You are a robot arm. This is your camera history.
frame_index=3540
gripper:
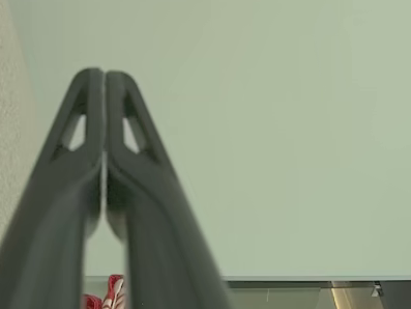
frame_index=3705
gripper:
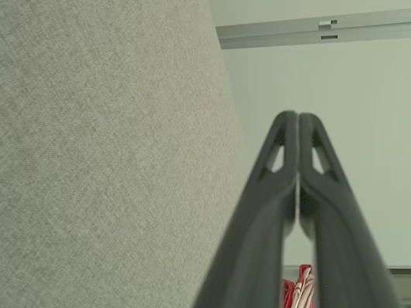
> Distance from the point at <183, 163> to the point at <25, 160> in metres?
around 0.145m
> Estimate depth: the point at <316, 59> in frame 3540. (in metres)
around 0.884m
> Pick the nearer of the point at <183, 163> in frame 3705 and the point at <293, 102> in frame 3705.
the point at <183, 163> in frame 3705
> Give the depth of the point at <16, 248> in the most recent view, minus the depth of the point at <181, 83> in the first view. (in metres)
-0.740m
